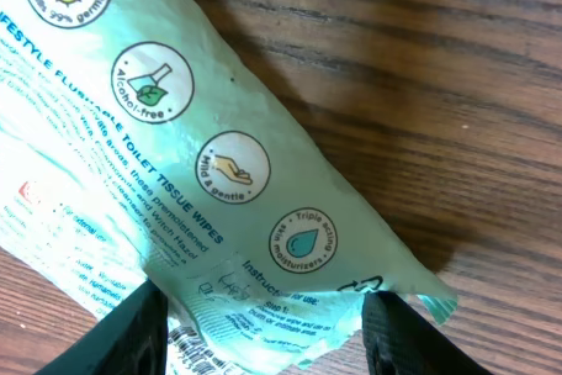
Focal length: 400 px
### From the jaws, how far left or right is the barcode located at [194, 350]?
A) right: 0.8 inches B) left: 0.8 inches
B) left: 0.8 inches

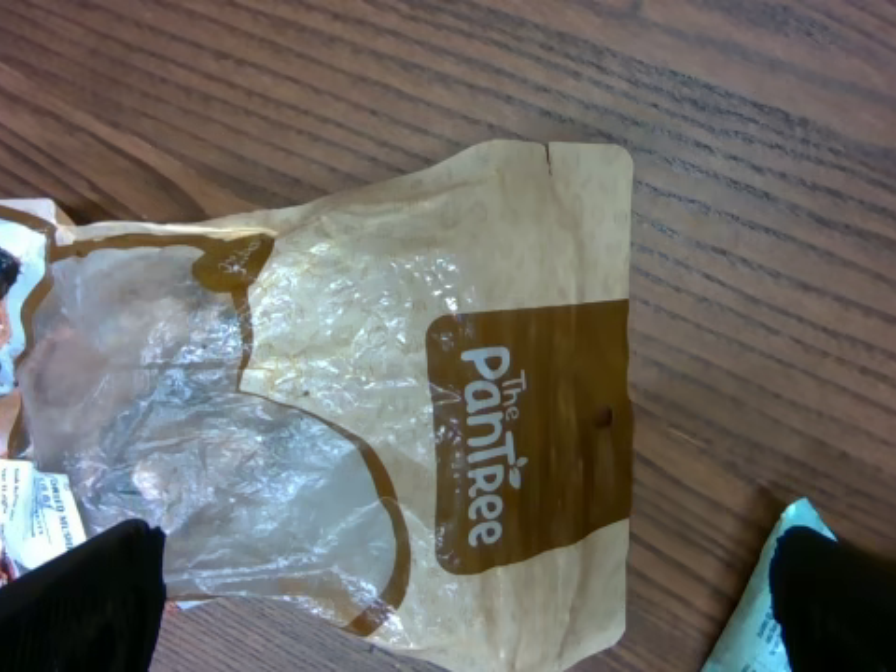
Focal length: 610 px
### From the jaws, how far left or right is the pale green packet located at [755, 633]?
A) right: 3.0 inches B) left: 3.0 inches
A) right: 3.0 inches

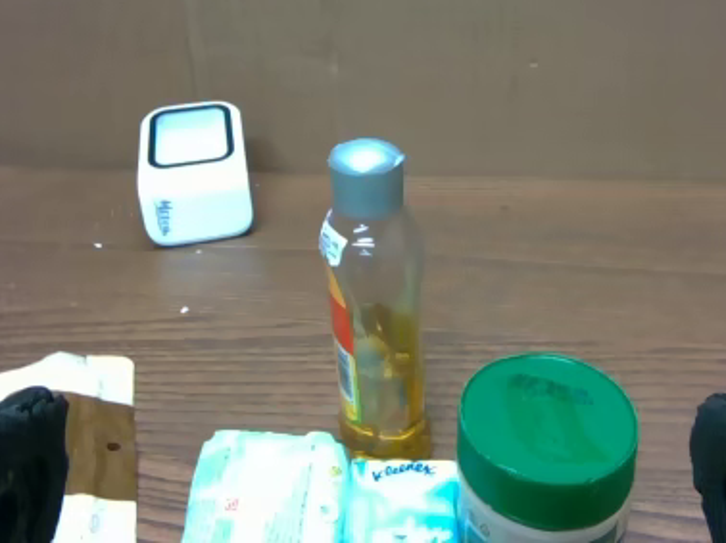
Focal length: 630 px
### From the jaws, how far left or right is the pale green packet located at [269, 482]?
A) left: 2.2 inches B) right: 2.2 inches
A) left: 2.2 inches

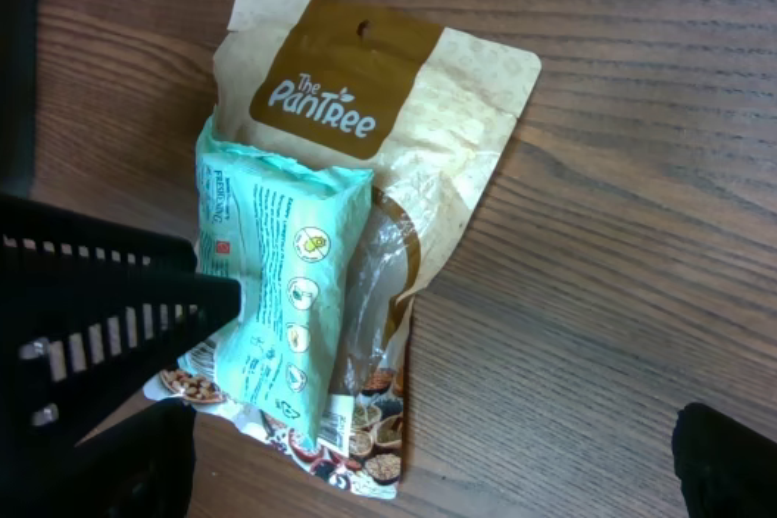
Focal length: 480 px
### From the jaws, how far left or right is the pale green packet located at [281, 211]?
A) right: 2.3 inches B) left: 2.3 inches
B) left: 2.3 inches

